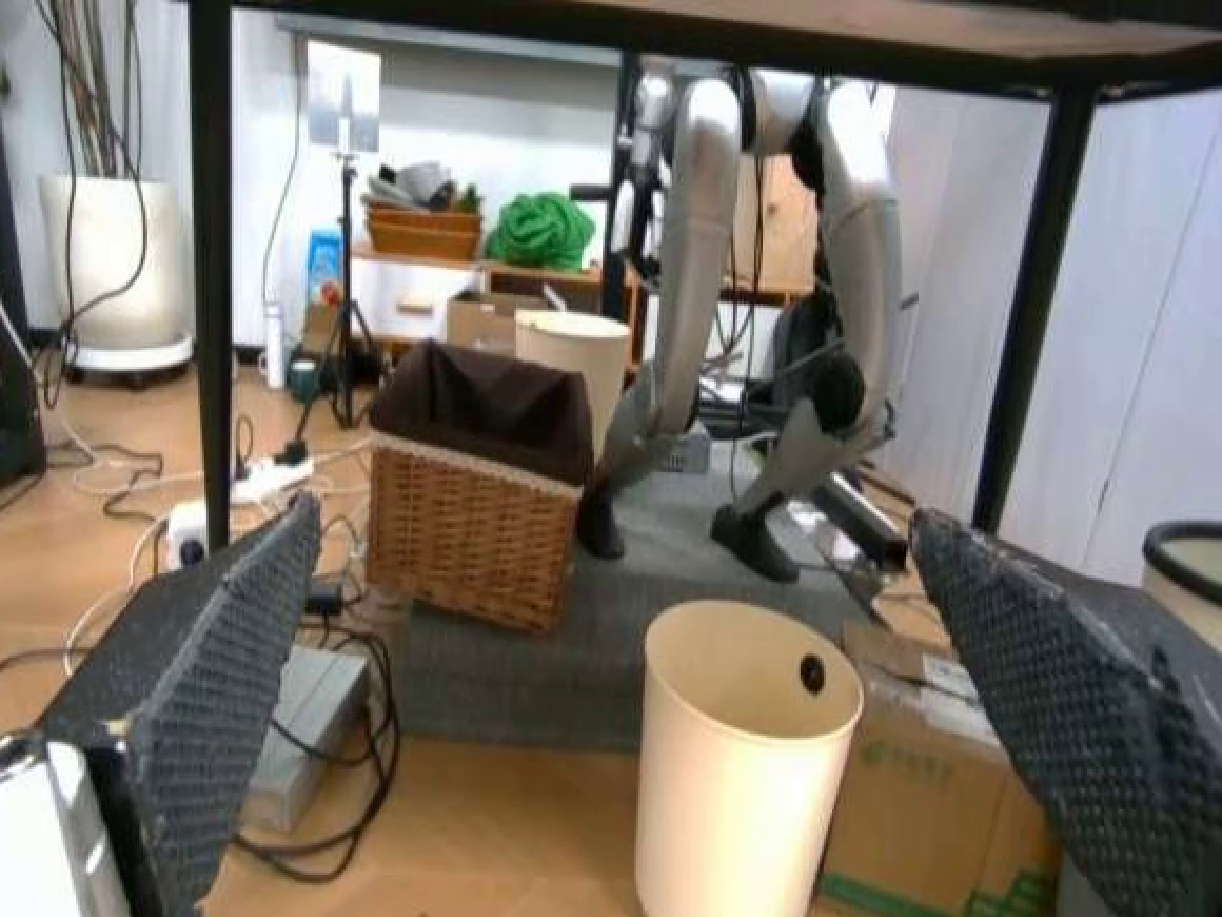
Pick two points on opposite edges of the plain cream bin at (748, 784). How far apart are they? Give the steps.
Real size ≈ 19.8 cm
Edge pixels: (639, 779), (837, 789)
Apparent size = √((837 - 639)² + (789 - 779)²) = 198 px
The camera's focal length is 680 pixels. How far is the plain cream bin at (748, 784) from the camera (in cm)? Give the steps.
Distance = focal length · real size / apparent size = 680 · 19.8 / 198 = 68.0 cm
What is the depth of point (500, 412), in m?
1.34
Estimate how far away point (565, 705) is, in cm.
100.7
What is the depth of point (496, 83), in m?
2.48
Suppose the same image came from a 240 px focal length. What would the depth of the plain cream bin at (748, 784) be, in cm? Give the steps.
Distance = focal length · real size / apparent size = 240 · 19.8 / 198 = 24.0 cm
